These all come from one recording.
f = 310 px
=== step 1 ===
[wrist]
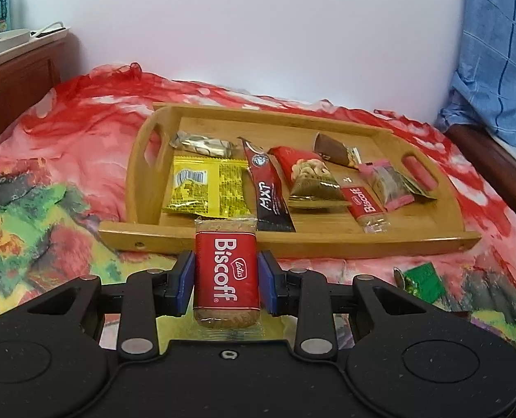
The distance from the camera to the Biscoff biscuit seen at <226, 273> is 13 centimetres.
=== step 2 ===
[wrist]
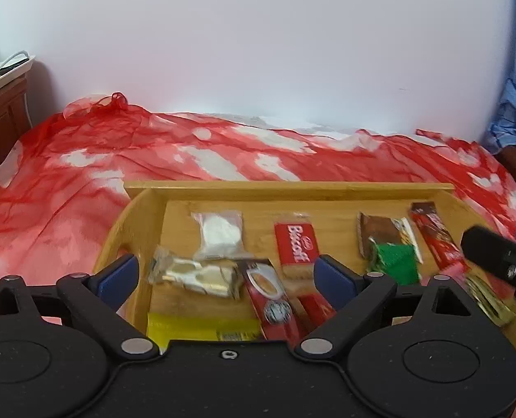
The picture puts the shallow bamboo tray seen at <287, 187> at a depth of 30 centimetres.
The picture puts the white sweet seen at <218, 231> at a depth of 25 centimetres.
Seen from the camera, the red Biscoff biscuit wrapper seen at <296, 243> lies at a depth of 26 centimetres.
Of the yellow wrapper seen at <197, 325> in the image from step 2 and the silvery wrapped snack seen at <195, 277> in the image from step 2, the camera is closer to the yellow wrapper.
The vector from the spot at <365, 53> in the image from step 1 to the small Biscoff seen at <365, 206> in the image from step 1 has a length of 50 centimetres.
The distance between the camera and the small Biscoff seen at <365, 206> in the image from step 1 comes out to 30 centimetres.
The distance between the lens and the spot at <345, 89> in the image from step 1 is 67 centimetres.
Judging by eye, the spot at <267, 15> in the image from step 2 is 42 centimetres from the camera.
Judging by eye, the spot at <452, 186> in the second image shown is 33 centimetres from the camera.
